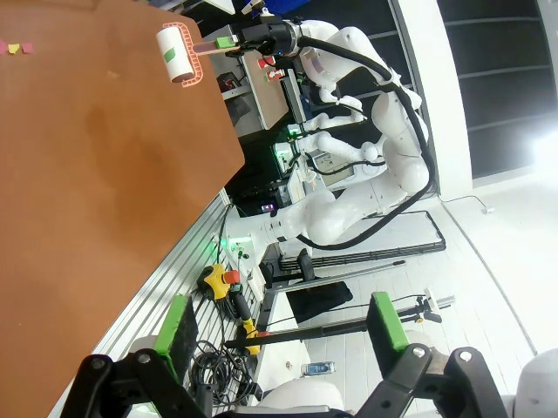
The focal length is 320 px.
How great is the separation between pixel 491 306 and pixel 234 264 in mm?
2055

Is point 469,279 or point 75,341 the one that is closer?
point 75,341

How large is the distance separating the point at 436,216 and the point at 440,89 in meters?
1.502

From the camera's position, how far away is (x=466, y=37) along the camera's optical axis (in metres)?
2.894

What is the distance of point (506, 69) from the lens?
293.1 centimetres

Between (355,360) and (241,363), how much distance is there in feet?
4.619

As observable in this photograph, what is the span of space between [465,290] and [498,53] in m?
2.955

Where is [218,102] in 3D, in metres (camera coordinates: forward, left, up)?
(1.179, 0.238, 0.439)

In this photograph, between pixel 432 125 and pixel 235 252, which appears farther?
pixel 432 125

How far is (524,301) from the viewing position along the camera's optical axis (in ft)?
5.938

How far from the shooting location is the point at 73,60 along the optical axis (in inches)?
17.18

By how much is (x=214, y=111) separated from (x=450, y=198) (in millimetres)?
3488

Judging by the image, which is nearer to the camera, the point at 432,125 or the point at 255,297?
the point at 255,297

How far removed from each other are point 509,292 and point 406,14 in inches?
120.09

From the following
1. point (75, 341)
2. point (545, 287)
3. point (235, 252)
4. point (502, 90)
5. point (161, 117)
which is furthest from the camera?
point (502, 90)

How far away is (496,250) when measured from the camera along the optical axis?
244.8 cm

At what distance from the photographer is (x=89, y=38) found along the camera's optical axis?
0.481 meters

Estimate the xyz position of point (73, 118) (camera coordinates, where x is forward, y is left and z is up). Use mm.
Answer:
(430, 339, 157)

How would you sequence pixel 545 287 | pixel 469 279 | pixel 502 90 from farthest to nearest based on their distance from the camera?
pixel 502 90
pixel 469 279
pixel 545 287

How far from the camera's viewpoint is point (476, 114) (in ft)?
10.698

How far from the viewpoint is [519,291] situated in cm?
191.9

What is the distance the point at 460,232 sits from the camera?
9.526 feet

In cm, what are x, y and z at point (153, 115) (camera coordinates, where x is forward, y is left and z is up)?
(68.8, 29.9, 23.4)
